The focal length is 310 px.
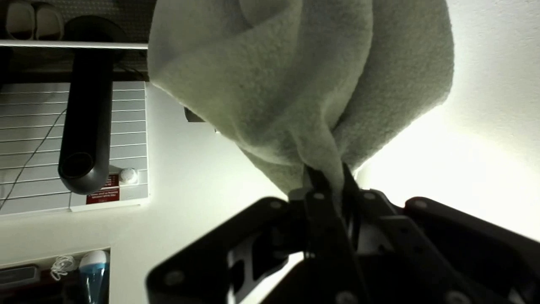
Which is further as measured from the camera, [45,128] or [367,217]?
[45,128]

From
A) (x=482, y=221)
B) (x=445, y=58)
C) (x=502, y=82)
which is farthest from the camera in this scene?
(x=502, y=82)

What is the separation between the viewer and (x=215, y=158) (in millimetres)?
1566

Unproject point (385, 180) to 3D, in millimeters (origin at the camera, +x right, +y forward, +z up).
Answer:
(515, 1403, -128)

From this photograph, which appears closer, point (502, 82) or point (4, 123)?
point (502, 82)

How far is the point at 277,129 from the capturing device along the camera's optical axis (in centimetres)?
15.2

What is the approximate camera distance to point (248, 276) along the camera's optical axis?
0.354ft

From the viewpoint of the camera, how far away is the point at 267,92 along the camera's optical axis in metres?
0.155

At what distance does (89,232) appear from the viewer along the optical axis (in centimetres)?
126.0

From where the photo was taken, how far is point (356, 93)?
15.7 centimetres

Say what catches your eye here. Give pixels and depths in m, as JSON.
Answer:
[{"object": "white jersey", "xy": [270, 85], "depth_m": 0.155}]

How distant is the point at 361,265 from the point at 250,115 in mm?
92

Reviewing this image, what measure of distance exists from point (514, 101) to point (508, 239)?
970 mm

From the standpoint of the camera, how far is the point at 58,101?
1.494m

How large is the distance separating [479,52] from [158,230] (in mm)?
1322

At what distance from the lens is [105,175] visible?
118.9 cm

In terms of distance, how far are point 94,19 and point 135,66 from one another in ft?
1.026

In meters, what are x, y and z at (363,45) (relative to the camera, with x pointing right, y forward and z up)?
(0.045, 0.151, 0.052)
